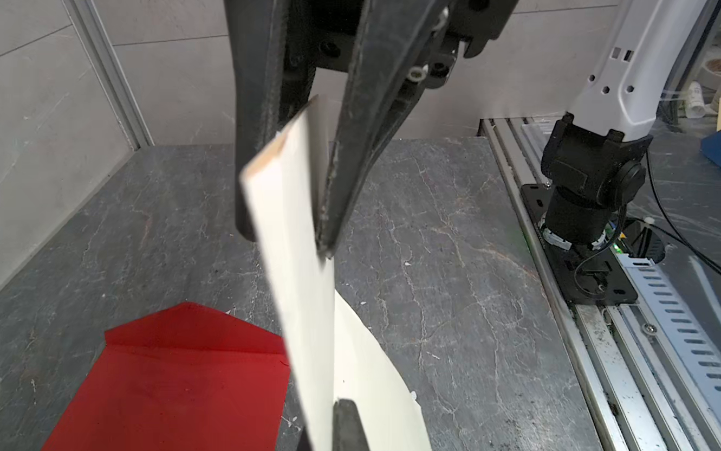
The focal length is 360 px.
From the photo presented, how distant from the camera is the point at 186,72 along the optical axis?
2.279ft

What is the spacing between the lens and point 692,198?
52.5 centimetres

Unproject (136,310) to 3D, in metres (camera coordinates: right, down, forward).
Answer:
(-0.279, 0.098, 0.431)

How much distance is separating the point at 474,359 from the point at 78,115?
749mm

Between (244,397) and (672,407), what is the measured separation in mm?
381

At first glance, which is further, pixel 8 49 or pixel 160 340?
pixel 8 49

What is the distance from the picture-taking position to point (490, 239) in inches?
19.39

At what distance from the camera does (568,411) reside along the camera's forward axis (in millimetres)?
336

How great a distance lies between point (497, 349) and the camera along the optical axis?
0.379 metres

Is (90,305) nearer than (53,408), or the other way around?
(53,408)

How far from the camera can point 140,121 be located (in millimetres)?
755

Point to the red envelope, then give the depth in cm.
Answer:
[174,401], 34.7 cm

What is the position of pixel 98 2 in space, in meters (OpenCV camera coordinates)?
(-0.479, -0.381, 0.621)

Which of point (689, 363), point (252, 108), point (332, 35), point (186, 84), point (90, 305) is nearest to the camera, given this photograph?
point (252, 108)

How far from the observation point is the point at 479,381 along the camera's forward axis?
14.02 inches

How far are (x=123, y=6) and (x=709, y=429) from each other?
3.094 ft

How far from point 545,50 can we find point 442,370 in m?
0.557

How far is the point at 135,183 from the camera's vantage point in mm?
641
